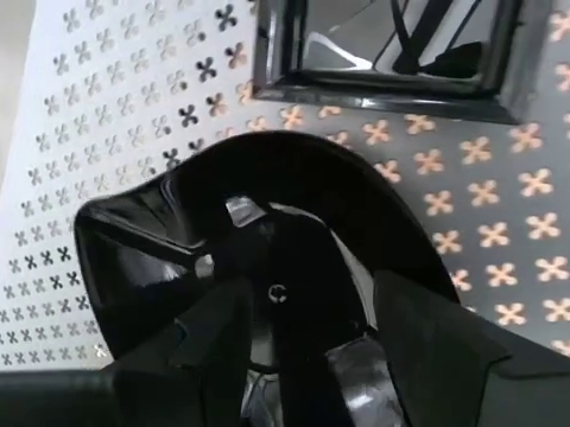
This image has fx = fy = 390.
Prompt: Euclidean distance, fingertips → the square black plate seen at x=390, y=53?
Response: The square black plate seen at x=390, y=53 is 6.4 cm away.

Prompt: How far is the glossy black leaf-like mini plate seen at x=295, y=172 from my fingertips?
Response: The gap is 3.2 cm.

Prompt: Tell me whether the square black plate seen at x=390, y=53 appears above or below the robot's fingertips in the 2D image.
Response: In the 2D image, the square black plate seen at x=390, y=53 is above the robot's fingertips.

